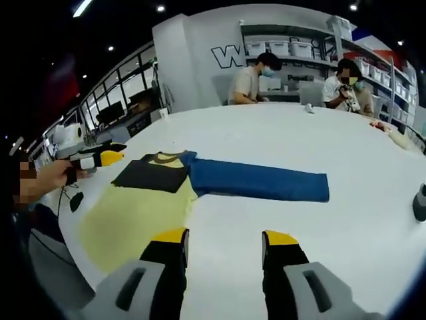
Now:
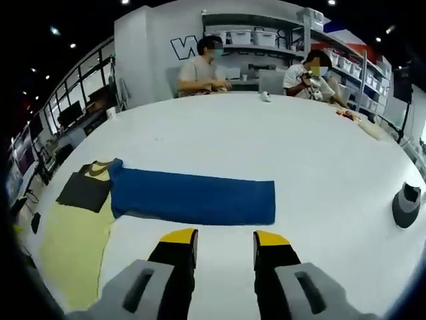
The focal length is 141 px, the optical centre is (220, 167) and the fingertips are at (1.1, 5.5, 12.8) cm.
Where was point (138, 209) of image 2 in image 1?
[224, 188]
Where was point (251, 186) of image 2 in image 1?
[309, 177]
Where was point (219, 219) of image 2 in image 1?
[290, 199]
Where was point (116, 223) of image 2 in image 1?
[198, 201]
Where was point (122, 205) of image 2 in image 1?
[204, 187]
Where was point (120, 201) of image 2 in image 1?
[201, 183]
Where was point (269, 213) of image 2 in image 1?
[325, 197]
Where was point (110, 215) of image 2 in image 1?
[192, 194]
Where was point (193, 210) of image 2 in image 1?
[267, 193]
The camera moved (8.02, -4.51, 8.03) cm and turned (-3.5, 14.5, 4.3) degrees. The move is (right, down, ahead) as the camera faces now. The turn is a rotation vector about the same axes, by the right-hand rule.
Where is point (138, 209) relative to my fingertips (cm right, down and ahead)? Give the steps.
Match in image 1: (224, 188)
Lens distortion: too large to triangulate
Estimated depth ≈ 21.4 cm
Right of the camera ≈ -14.7 cm
Down from the camera ≈ 7.4 cm
Offset = (right, down, depth) - fingertips = (-14.7, 7.4, 21.4) - (1.1, 5.5, 12.8) = (-15.8, 1.9, 8.6) cm
Between the fingers? no
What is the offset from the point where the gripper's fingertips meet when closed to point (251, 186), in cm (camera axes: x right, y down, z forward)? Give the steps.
Match in image 1: (309, 177)
Lens distortion: large, but it has little effect on this depth
Corrected for the turn = (309, 177) rotated by (3.5, -14.5, -4.3) degrees = (265, 163)
Shift in y = 163 - 186 = -23 px
Pixels from centre = 163 - 167 = -4 px
Depth = (focal length · move down - pixels from centre · move ahead) / shift = (141 · (-4.51) - (-4) · 8.03) / (-23) = (-635.91 - (-32.12)) / (-23) = -603.79 / (-23) = 26.3 cm
Right of the camera ≈ 6.0 cm
Down from the camera ≈ 3.6 cm
Offset = (right, down, depth) - fingertips = (6.0, 3.6, 26.3) - (1.1, 5.5, 12.8) = (4.9, -1.9, 13.5) cm
Between the fingers? no
